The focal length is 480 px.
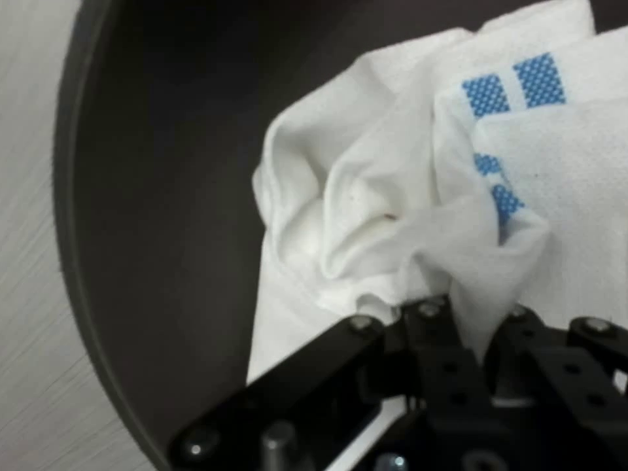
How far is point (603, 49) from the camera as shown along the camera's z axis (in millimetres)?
143

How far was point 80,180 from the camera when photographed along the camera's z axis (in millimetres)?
160

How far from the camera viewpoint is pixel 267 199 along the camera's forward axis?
0.583 ft

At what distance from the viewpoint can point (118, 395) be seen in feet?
0.630

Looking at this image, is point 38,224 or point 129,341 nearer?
point 129,341

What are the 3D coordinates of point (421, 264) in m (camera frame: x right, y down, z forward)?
(0.033, 0.009, 0.147)

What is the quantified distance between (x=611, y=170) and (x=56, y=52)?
214 millimetres

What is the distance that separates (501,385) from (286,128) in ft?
0.354

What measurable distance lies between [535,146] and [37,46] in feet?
0.650

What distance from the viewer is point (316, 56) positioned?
0.168 metres

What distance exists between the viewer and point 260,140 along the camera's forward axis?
0.183 meters

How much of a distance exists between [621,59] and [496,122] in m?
0.042

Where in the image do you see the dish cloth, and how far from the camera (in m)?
(608,184), 0.148 m

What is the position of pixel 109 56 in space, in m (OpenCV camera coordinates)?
(-0.057, -0.051, 0.141)

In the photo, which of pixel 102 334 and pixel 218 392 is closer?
pixel 102 334

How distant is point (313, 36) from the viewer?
0.537 feet

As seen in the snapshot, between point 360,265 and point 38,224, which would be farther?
point 38,224

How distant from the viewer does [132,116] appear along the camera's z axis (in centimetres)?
16.0
